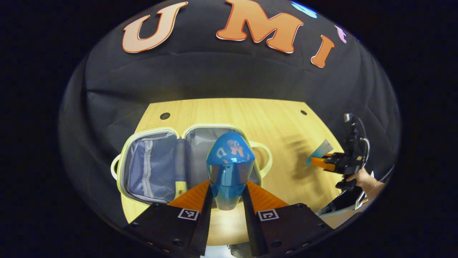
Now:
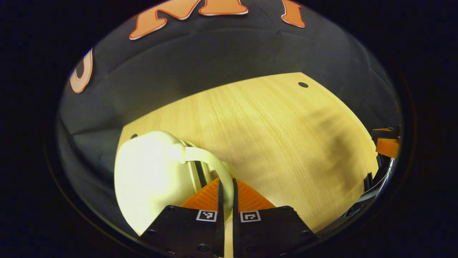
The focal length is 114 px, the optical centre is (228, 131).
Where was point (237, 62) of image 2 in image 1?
[267, 86]
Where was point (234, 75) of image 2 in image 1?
[260, 94]
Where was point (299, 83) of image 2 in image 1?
[301, 110]
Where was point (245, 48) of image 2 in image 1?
[276, 78]
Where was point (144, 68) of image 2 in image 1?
[208, 65]
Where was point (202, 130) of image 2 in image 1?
[234, 124]
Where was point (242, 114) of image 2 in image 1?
[262, 121]
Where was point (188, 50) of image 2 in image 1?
[243, 67]
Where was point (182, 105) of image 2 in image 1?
[217, 103]
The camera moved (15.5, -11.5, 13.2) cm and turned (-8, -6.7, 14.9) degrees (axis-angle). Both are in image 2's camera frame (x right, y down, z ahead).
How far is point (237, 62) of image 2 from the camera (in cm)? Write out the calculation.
In image 1: (267, 86)
Lens distortion: too large to triangulate
Estimated depth ≈ 37.2 cm
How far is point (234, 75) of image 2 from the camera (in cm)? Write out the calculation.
In image 1: (260, 94)
Lens distortion: too large to triangulate
Estimated depth ≈ 42.7 cm
